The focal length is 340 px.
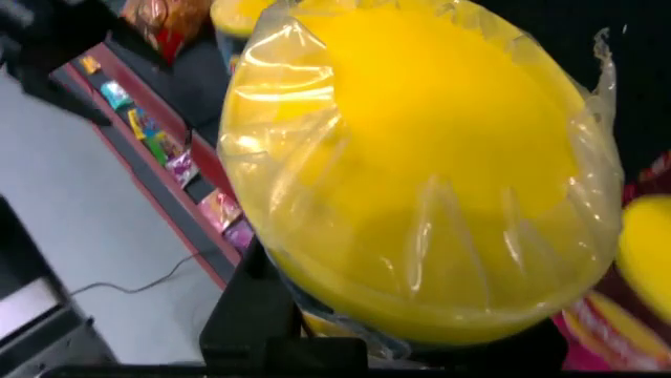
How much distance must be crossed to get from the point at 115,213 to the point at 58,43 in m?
1.261

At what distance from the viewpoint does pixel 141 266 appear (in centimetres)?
129.1

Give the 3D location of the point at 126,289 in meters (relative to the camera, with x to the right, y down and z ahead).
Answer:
(-0.761, 0.361, 1.253)

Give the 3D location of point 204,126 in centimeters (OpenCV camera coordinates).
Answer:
(-18.0, -8.8, 47.8)

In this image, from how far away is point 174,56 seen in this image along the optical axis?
56.8 centimetres

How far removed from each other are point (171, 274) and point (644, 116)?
1359 mm

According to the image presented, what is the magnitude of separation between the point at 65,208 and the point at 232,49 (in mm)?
1578

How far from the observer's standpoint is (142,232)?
1363 millimetres

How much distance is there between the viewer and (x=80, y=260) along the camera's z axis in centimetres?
131.2

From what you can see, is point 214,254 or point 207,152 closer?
point 207,152

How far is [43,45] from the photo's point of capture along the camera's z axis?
0.329 metres

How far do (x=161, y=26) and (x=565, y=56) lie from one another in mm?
562

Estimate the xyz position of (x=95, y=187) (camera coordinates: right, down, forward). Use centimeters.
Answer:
(-102.9, -1.2, 147.8)

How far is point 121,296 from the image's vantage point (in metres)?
1.240

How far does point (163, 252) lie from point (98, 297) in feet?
0.852

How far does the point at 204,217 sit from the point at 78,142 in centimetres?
117.9

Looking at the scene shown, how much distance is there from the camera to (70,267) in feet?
4.267

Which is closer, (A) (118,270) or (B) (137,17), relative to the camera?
(B) (137,17)

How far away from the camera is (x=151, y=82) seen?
1.756 ft

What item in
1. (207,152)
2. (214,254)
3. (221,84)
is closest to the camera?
(207,152)

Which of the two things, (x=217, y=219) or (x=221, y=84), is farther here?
(x=217, y=219)

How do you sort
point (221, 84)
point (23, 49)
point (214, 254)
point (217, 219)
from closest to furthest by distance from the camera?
point (23, 49), point (221, 84), point (217, 219), point (214, 254)

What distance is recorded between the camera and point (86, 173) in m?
1.514
